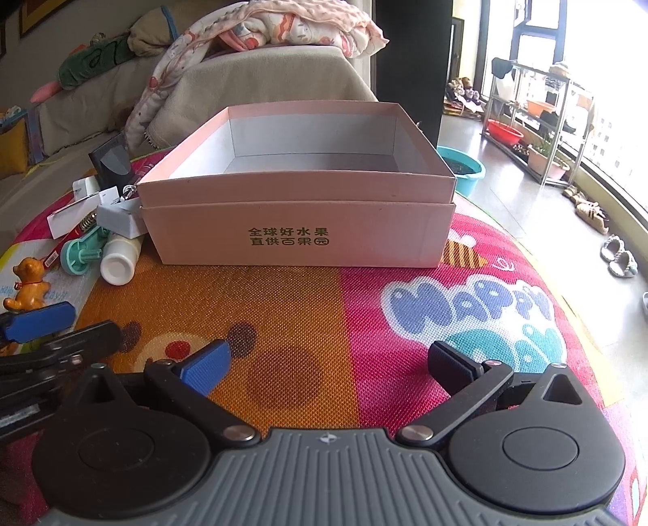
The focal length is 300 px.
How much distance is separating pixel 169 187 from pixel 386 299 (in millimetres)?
154

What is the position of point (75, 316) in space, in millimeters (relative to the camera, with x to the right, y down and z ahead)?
(-186, 32, 163)

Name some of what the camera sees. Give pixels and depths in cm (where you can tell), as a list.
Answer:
- small orange bear (26, 285)
- small white box (118, 218): 18.2 cm
- sofa (251, 77): 36.0 cm
- pink cardboard box (299, 239): 18.9 cm
- white bottle (120, 257): 17.3 cm
- patterned blanket (283, 24): 34.9 cm

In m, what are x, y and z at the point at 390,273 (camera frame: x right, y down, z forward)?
(0.042, 0.001, 0.198)

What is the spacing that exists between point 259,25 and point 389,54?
543 mm

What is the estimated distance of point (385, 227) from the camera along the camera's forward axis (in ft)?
0.589

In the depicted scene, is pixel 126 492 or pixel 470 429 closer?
pixel 126 492

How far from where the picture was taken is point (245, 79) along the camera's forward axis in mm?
361

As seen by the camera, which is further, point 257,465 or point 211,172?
point 211,172

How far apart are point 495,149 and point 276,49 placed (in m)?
2.264

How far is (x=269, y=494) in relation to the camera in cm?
3.9

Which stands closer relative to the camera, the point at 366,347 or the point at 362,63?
the point at 366,347

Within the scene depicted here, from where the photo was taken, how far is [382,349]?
15.6 cm

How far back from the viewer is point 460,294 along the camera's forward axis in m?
0.183

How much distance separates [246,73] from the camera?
1.166 ft

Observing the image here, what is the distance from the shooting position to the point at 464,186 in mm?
1209

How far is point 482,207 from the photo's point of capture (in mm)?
1326

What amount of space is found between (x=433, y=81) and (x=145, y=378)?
3.482 ft
